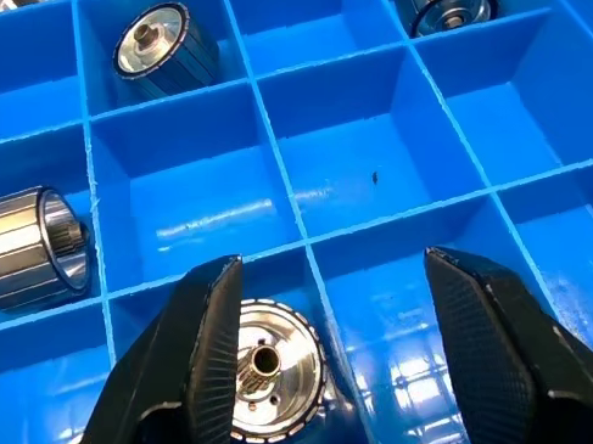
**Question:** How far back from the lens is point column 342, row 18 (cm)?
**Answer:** about 19.8cm

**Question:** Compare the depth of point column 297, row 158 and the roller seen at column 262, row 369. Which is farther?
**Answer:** point column 297, row 158

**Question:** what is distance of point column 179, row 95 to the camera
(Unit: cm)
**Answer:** about 14.2cm

